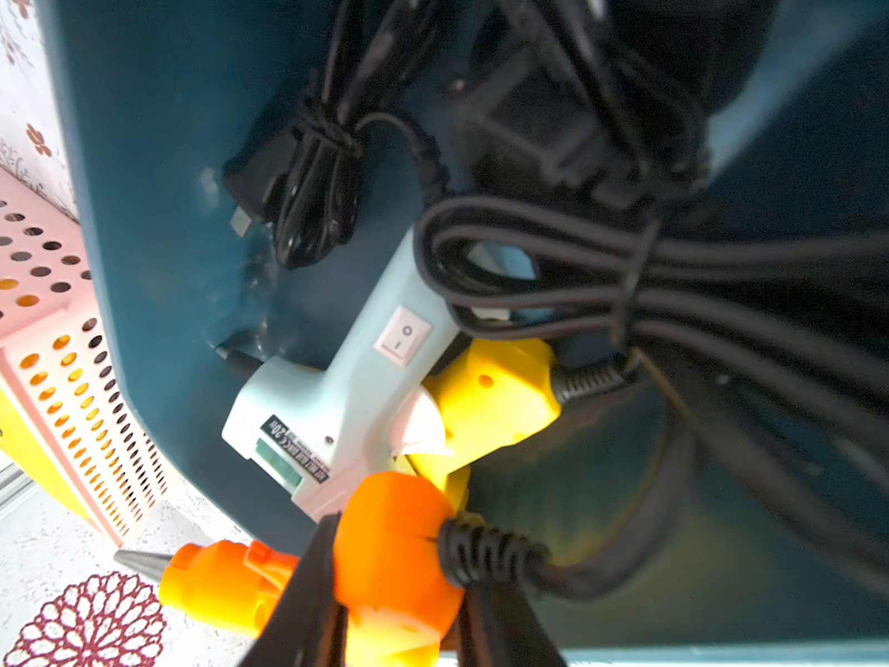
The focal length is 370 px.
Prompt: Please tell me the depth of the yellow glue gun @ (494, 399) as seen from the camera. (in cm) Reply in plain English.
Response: Its depth is about 11 cm.

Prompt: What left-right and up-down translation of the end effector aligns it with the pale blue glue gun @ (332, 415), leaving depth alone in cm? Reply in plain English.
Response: Go 2 cm to the left and 1 cm up.

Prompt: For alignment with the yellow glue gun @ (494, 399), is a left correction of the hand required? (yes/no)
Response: no

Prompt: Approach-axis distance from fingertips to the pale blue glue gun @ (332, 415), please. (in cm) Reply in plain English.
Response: Estimated 3 cm.

